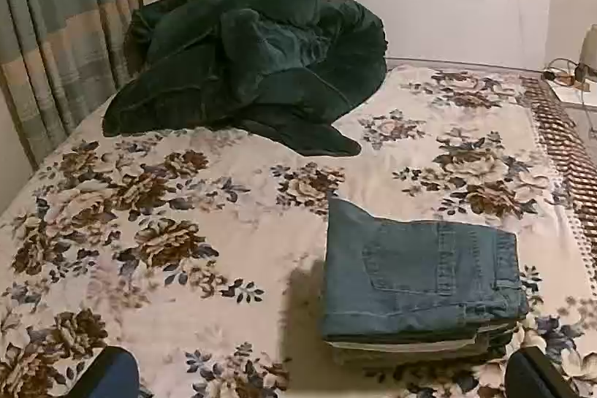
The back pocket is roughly fifteen centimetres across.
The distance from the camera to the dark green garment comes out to one hundred thirty-three centimetres.
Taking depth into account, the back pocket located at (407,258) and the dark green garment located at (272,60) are eighty-eight centimetres apart.
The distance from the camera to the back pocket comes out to seventy-one centimetres.
